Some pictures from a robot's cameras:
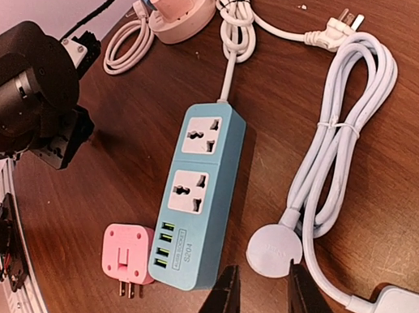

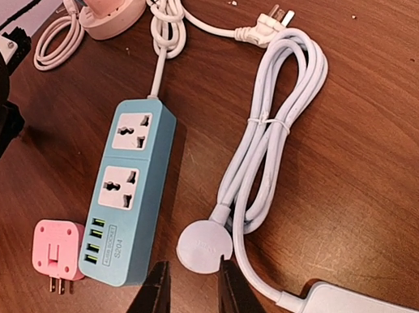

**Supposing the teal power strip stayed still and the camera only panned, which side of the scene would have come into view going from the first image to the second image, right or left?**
right

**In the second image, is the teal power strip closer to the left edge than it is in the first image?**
yes

